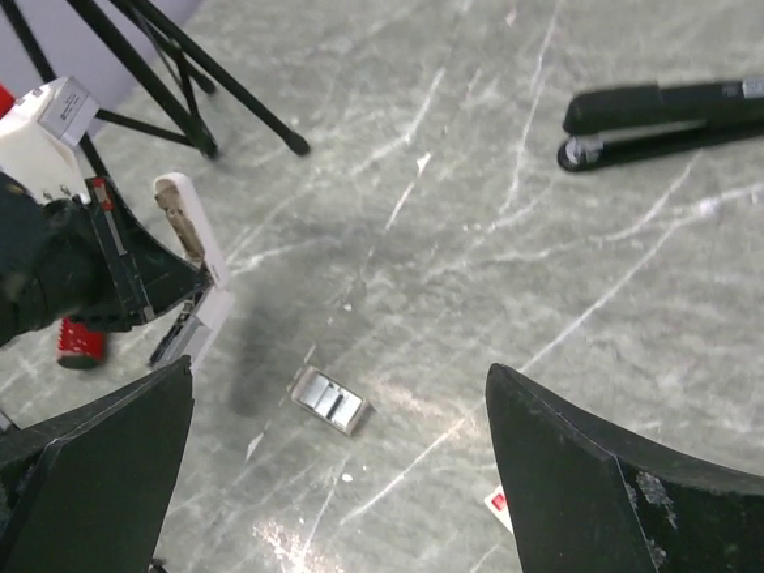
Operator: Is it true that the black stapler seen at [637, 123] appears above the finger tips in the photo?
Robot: Yes.
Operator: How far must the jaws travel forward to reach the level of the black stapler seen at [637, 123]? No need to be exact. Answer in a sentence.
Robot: Counting only the direction the gripper points, the black stapler seen at [637, 123] is ahead of the jaw tips by 11in.
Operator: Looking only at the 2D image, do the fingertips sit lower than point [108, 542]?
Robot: No.
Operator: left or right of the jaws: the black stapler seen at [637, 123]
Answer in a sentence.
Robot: To line up with the black stapler seen at [637, 123], the gripper must shift right.
